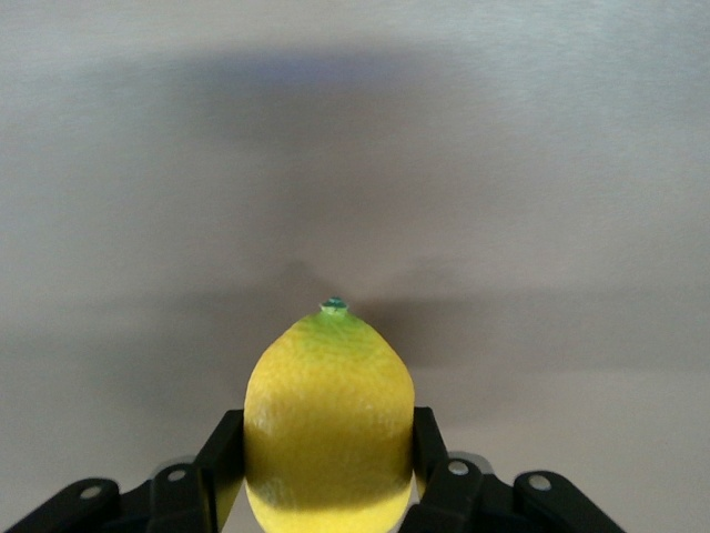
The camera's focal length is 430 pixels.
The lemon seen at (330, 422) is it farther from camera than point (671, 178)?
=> nope
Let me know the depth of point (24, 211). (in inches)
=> 7.3 in
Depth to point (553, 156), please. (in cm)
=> 14.9 cm
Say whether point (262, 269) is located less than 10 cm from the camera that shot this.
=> nope
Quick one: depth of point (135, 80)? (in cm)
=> 15.6 cm
